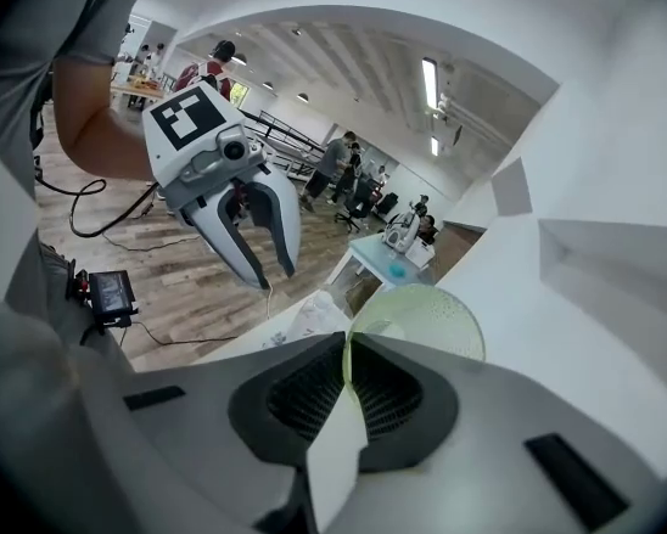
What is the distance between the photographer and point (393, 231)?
1674 millimetres

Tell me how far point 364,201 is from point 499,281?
311.4 cm

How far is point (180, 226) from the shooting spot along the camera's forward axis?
1432 millimetres

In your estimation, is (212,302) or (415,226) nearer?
(212,302)

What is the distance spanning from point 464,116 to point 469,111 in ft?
0.347

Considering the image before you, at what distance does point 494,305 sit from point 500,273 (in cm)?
12.3

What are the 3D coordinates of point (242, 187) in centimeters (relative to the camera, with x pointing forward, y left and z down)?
(14.9, 8.2, -6.9)

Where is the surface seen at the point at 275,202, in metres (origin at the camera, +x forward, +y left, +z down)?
(0.152, 0.051, -0.056)

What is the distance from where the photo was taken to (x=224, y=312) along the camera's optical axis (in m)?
1.198

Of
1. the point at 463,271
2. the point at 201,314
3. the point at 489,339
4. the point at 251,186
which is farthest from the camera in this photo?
the point at 201,314

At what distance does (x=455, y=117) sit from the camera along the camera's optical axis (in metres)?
1.812

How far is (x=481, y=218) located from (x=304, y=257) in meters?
1.871

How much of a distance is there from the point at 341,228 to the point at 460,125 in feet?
9.244

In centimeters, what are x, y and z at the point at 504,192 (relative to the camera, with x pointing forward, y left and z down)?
(59.0, -76.8, -32.1)

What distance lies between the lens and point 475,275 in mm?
588

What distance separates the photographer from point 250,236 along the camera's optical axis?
191.7cm

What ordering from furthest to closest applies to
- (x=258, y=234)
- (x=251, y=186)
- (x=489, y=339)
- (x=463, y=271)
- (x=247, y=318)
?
(x=258, y=234) > (x=247, y=318) > (x=463, y=271) > (x=489, y=339) > (x=251, y=186)

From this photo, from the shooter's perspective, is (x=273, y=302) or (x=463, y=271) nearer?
(x=463, y=271)

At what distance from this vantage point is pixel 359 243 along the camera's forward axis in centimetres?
139.4

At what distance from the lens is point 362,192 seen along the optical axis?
129.18 inches

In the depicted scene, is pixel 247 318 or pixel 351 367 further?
pixel 247 318

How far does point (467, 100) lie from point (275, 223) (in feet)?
10.381

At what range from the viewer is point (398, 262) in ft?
5.019
